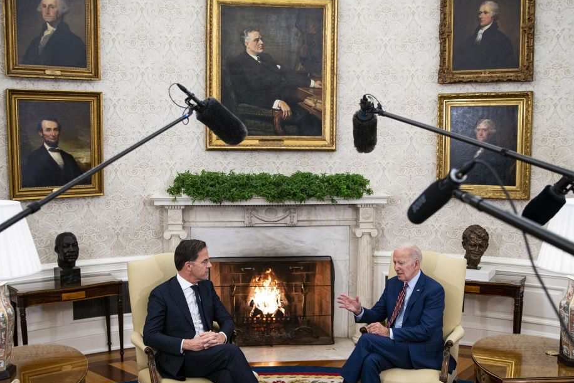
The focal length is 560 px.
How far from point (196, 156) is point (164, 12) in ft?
5.12

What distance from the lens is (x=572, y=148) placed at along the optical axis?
19.0ft

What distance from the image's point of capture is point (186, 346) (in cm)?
379

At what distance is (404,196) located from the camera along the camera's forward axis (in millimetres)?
6385

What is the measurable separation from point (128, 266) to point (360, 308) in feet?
5.97

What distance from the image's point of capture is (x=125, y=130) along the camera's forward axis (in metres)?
6.04

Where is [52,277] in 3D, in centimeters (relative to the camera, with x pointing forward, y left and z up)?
(568, 239, -88)

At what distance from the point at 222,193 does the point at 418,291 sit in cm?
245

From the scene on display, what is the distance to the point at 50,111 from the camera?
18.6ft

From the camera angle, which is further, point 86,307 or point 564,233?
point 86,307

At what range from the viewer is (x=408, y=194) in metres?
6.37

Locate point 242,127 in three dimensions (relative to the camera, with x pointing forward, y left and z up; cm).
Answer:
(275, 22, 31)

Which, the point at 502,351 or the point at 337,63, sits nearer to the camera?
the point at 502,351

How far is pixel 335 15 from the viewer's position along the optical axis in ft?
20.3

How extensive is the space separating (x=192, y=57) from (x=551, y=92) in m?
3.81

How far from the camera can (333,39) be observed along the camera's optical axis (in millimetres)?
6231

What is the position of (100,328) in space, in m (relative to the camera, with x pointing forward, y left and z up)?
(6.03, 2.03, -1.49)

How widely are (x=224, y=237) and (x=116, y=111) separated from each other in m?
1.77

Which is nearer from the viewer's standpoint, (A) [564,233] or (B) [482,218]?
(A) [564,233]

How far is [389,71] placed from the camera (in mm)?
6330

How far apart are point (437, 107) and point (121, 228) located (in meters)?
3.71
